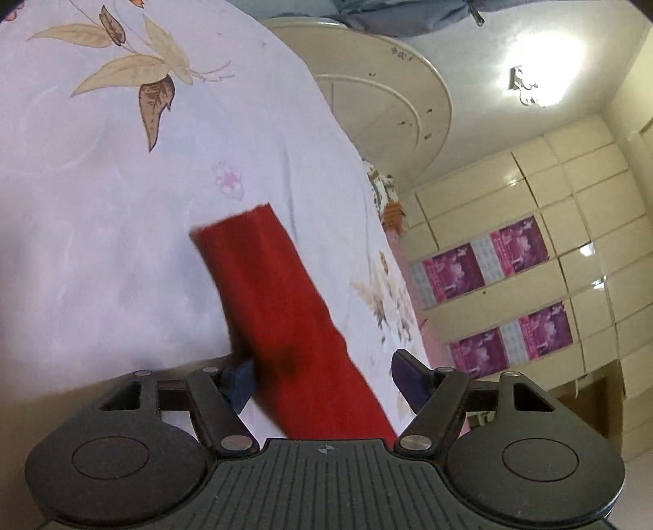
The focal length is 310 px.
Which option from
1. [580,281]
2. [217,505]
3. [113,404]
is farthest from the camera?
[580,281]

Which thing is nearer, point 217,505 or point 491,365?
point 217,505

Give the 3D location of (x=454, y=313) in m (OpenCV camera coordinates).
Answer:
(1.082, 0.266, 2.350)

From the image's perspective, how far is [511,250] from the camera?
6.902ft

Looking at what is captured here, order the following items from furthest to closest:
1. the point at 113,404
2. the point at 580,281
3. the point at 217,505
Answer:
the point at 580,281
the point at 113,404
the point at 217,505

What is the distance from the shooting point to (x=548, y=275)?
1937 millimetres

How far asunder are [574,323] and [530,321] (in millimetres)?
403

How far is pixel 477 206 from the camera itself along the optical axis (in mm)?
2237

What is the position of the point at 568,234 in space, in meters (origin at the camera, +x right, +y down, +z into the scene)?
(1.956, -0.374, 1.823)

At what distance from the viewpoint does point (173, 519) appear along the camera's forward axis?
0.117ft

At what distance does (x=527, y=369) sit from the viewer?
2007mm

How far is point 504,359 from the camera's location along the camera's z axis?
6.953 feet

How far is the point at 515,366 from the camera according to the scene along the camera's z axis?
2.067 metres

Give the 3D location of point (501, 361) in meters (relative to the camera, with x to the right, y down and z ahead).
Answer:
(1.460, 0.661, 2.131)

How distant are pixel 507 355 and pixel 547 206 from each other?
1.268 m

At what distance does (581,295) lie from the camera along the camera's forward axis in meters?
1.766

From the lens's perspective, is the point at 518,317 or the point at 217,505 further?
the point at 518,317

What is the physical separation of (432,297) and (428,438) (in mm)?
2526

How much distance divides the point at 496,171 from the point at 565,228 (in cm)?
76.2

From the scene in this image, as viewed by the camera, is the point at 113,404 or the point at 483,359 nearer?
the point at 113,404

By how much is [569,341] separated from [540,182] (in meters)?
1.320

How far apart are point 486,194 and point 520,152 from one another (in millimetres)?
518

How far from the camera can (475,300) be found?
7.424 feet
